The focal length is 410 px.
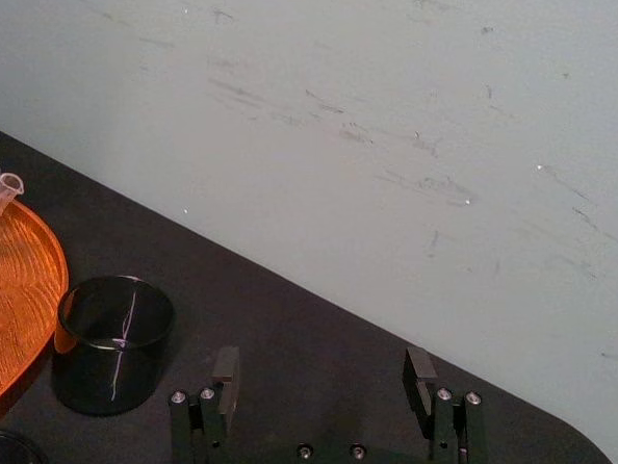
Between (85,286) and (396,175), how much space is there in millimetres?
265

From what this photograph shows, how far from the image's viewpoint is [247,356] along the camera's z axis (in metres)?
0.326

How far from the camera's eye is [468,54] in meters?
0.326

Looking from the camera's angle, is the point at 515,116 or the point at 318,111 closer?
the point at 515,116

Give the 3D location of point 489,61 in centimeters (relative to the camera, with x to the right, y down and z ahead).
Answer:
(14.2, -13.4, 32.3)

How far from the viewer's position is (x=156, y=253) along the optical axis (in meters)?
0.403

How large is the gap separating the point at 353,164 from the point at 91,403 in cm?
27.8

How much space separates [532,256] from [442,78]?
17.5 centimetres

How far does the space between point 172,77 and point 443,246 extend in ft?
1.030

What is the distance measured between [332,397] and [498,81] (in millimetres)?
283

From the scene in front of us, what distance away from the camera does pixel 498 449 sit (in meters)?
0.332

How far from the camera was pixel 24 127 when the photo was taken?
1.624ft

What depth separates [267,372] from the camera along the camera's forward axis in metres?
0.319

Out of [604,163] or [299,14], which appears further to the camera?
[299,14]

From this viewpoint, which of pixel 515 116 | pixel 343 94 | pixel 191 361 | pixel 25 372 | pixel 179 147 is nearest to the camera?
pixel 25 372

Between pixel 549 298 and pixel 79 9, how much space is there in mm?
540

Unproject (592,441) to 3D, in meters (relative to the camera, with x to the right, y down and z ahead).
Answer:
(0.281, 0.208, 0.401)

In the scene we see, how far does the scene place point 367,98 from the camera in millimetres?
360

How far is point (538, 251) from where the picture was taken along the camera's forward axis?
0.360 m

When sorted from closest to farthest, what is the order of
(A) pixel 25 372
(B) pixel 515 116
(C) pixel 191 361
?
1. (A) pixel 25 372
2. (C) pixel 191 361
3. (B) pixel 515 116

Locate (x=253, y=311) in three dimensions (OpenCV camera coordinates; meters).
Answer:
(-0.051, 0.074, 0.378)

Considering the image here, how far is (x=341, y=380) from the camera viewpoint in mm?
340
